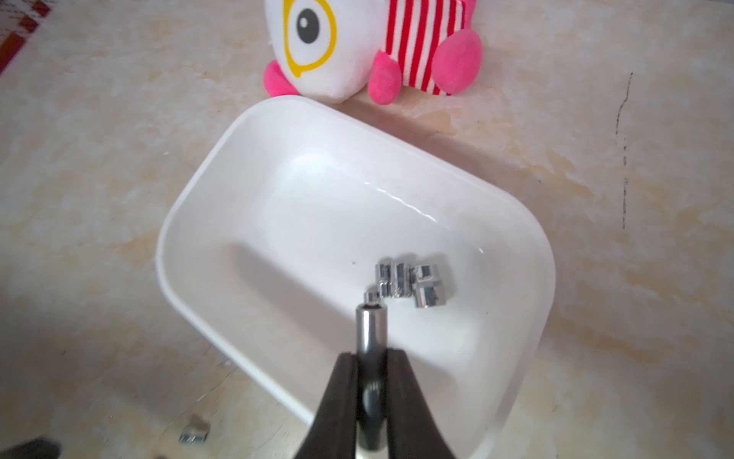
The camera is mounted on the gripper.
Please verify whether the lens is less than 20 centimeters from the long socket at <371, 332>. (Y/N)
Y
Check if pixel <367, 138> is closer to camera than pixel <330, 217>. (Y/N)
Y
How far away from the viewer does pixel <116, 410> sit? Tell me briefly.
Pixel <116, 410> sits 22.1 centimeters from the camera.
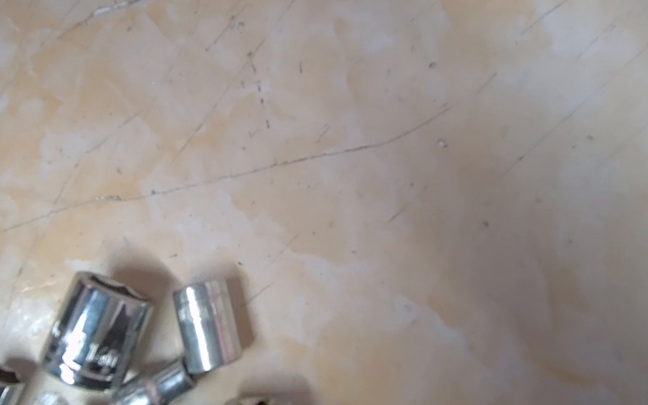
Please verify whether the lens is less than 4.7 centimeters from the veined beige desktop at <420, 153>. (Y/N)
N
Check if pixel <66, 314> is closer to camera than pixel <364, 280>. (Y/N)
Y
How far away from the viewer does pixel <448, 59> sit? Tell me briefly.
Pixel <448, 59> sits 12.3 centimeters from the camera.
